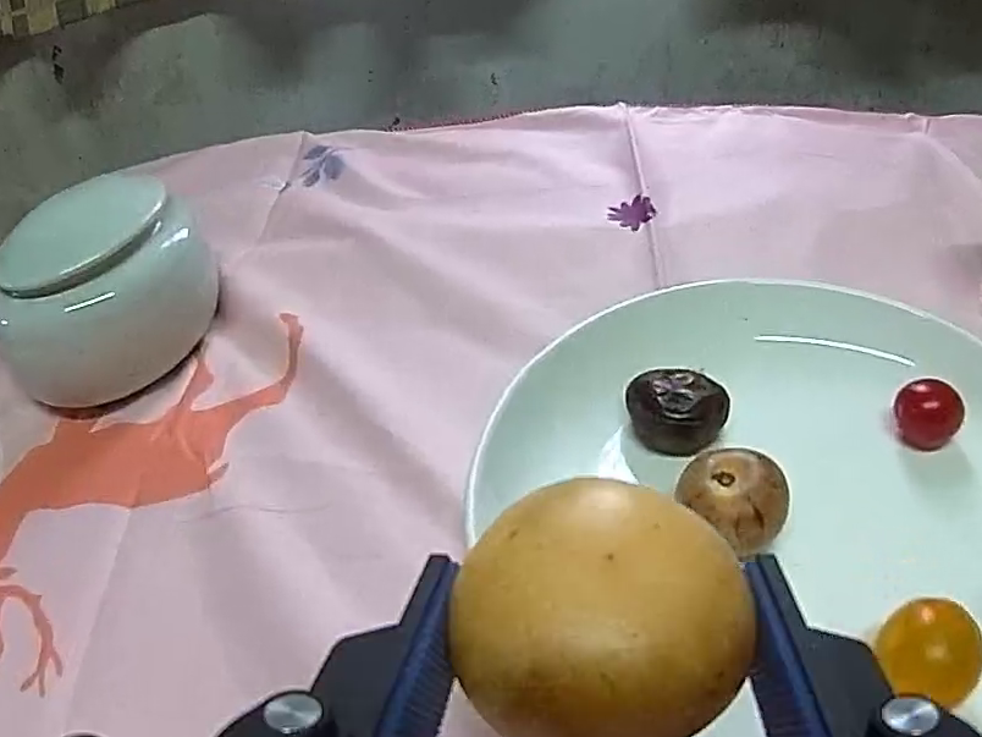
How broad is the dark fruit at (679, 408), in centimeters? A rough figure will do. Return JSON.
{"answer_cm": 4}
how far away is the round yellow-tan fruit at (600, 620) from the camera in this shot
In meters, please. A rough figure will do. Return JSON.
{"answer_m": 0.09}
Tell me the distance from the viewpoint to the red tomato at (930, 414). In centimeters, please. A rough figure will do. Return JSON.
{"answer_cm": 30}
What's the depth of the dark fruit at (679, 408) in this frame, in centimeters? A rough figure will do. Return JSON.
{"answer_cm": 30}
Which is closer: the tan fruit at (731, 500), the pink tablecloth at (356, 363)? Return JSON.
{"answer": "tan fruit"}
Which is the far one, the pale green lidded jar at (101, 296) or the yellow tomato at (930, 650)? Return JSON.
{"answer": "pale green lidded jar"}
